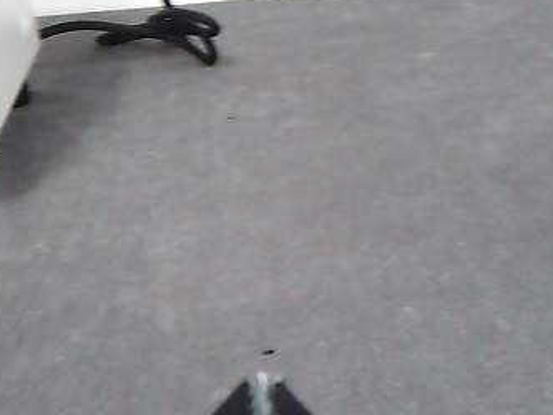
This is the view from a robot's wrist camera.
Q1. what depth is pixel (215, 77) at
A1. 23.5 inches.

Q2. Which is the closer of the two, pixel (45, 276) or pixel (140, 55)?
A2. Pixel (45, 276).

Q3. Is pixel (276, 39) nearer the camera than pixel (371, 115), or is it the reverse?
A3. Pixel (371, 115).

Q4. What is the distance between the camera and pixel (429, 344)?
A4. 12.5 inches.

